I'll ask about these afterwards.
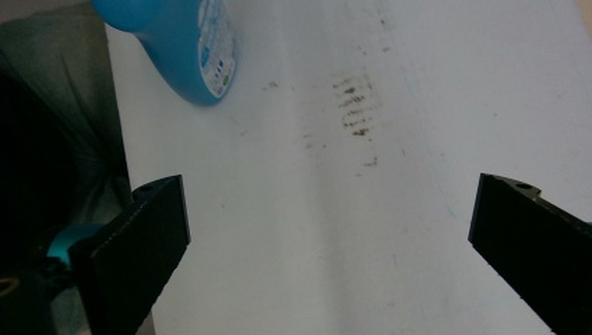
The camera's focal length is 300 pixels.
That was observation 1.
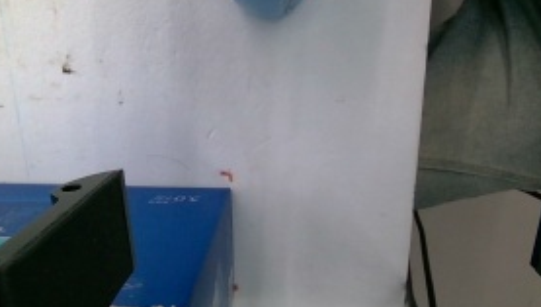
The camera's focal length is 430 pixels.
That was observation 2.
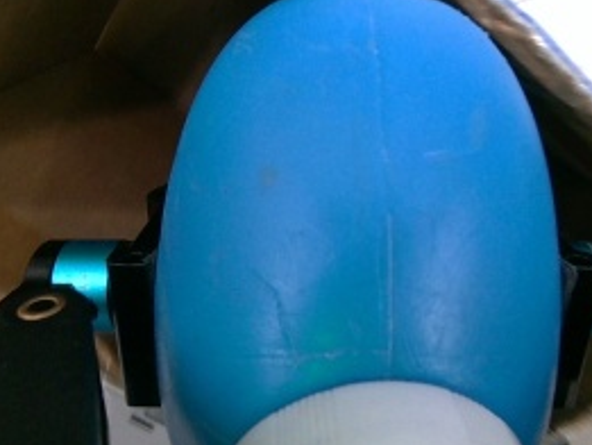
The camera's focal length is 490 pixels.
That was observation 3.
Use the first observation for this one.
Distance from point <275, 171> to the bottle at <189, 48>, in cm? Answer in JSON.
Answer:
{"estimate_cm": 13.7}
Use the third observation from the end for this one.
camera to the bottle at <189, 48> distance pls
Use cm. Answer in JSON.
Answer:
{"estimate_cm": 21.7}
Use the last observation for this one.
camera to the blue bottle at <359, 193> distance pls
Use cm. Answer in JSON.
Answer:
{"estimate_cm": 6.5}
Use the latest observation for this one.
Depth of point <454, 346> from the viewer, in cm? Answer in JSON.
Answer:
{"estimate_cm": 6.3}
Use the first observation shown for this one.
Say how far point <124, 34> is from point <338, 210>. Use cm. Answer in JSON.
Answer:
{"estimate_cm": 29.7}
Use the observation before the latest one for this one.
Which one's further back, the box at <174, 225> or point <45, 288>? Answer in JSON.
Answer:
{"estimate": "box at <174, 225>"}
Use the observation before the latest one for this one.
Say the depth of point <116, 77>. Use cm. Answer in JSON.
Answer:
{"estimate_cm": 31.5}
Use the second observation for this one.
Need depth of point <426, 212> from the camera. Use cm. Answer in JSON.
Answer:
{"estimate_cm": 101.7}
